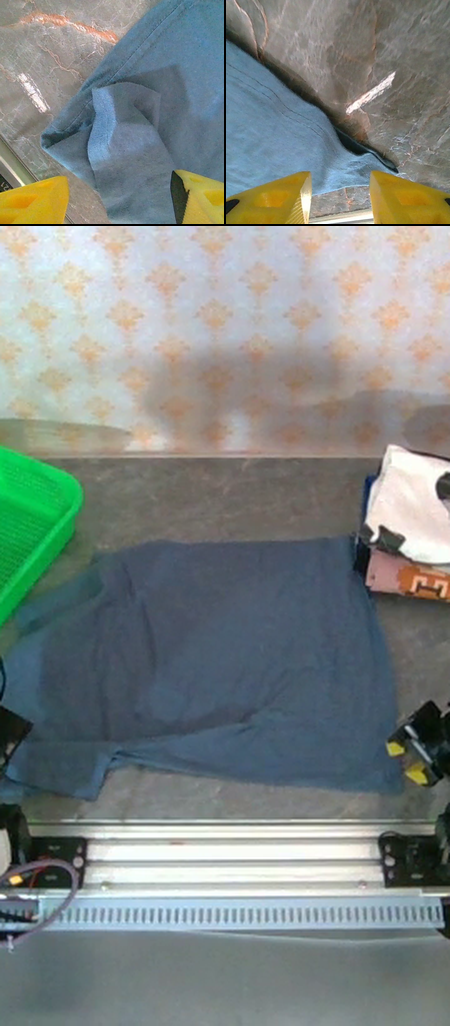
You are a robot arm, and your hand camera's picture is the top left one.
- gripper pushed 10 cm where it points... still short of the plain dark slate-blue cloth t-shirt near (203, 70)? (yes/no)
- no
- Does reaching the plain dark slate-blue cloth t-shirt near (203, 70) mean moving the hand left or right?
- right
